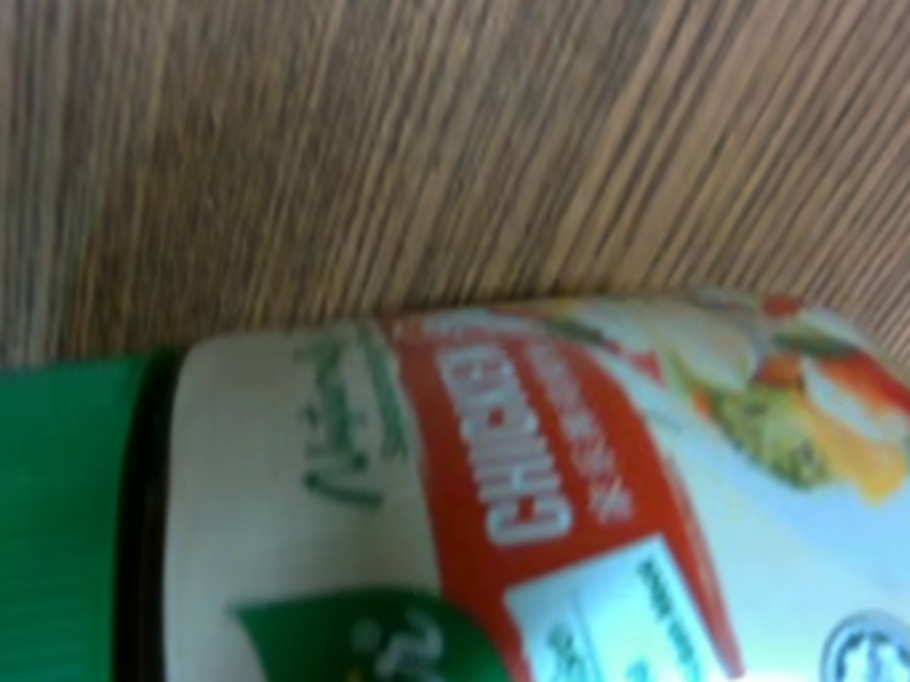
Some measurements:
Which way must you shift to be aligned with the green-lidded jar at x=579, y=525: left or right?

right

